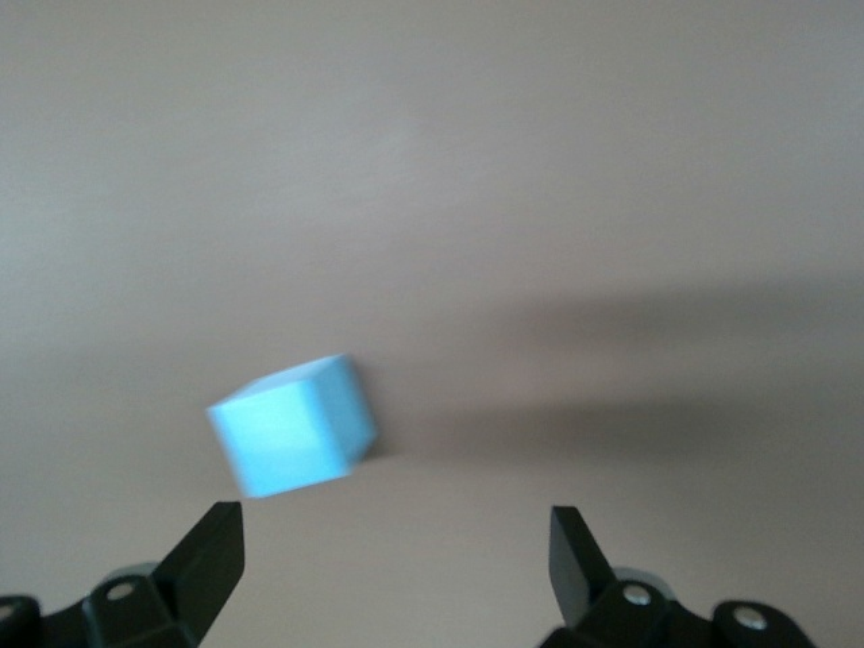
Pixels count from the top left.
Input: What's the forward offset of the blue block at x=294, y=431 from the fingertips along the tool axis?
A) 7.5 cm
B) 12.0 cm
C) 19.3 cm
D) 4.7 cm
Output: B)
Input: Quick one: lateral offset from the jaws to the blue block at x=294, y=431?
A) 6.4 cm to the right
B) 6.4 cm to the left
Output: B)
